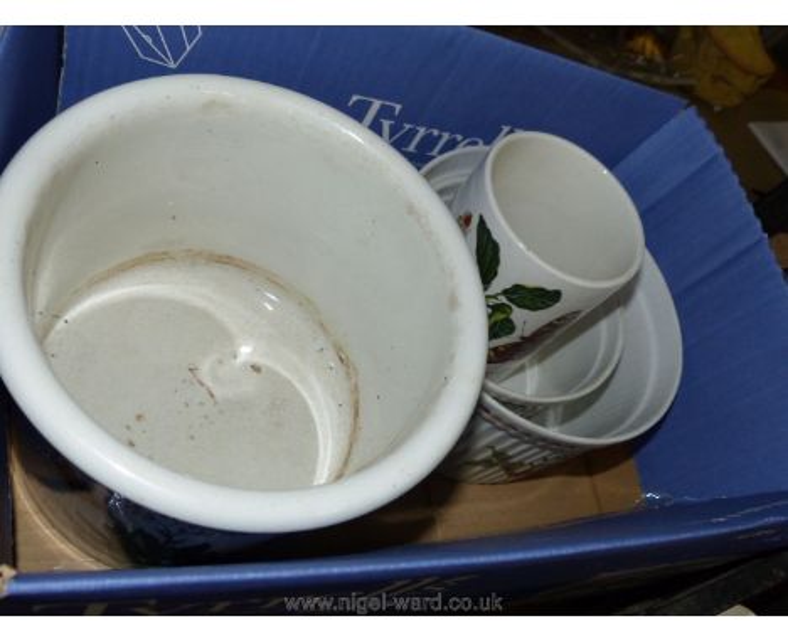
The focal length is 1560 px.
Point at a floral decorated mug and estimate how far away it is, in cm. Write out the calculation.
Location: (544, 239)
Edges: (512, 372), (556, 137)
Size in pixels = √((556 − 512)² + (372 − 137)²) = 239 px
Actual size ≈ 9.8 cm
Depth = focal length × actual size ÷ size in pixels = 1560 × 9.8 ÷ 239 = 64.0 cm
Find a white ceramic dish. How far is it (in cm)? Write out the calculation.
Location: (559, 356)
Edges: (448, 154), (583, 396)
Size in pixels = √((583 − 448)² + (396 − 154)²) = 277 px
Actual size ≈ 12.1 cm
Depth = focal length × actual size ÷ size in pixels = 1560 × 12.1 ÷ 277 = 68.1 cm
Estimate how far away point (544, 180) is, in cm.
64.4
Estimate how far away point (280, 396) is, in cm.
63.9
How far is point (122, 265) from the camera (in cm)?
62.2
